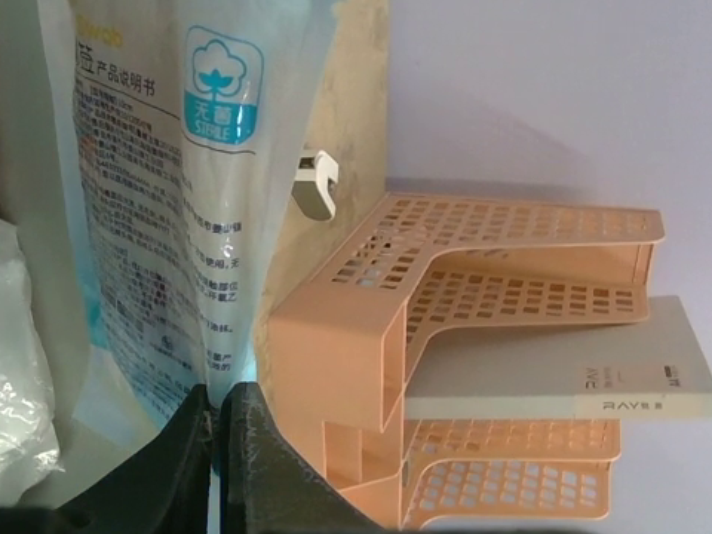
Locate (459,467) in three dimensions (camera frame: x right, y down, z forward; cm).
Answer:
(12.3, 24.6, 79.7)

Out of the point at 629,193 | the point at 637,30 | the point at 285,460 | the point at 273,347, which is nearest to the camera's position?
the point at 285,460

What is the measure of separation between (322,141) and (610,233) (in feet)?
0.961

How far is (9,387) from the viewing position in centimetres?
18.7

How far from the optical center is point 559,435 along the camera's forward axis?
29.01 inches

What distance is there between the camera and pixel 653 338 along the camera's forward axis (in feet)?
1.927

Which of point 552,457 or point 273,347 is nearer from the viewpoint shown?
point 273,347

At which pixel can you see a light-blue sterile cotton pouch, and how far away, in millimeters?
[174, 149], 119 millimeters

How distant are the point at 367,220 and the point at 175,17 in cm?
56.4

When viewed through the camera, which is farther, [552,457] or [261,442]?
[552,457]

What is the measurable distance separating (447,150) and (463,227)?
0.490ft

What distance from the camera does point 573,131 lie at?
718 mm

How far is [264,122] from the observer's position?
0.365 feet

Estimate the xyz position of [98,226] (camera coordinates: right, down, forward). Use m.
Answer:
(-0.062, -0.010, 0.146)

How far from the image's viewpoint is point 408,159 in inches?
30.75

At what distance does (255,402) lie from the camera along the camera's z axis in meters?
0.129

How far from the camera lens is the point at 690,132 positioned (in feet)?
2.245

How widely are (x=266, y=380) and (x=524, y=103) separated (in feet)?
1.417
